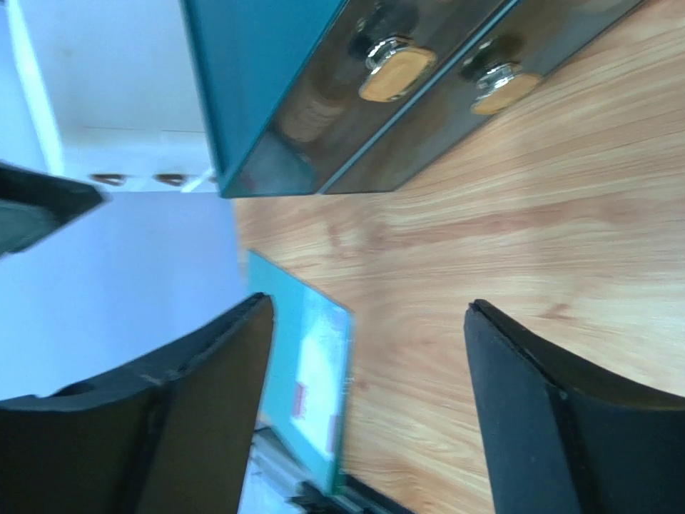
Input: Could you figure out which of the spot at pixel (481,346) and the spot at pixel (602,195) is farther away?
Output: The spot at pixel (602,195)
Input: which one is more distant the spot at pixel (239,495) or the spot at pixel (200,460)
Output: The spot at pixel (239,495)
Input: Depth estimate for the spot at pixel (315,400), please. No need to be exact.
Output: Around 58 centimeters
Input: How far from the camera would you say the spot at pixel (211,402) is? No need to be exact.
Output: Around 10 centimeters
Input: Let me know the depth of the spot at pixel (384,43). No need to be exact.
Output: Around 21 centimeters
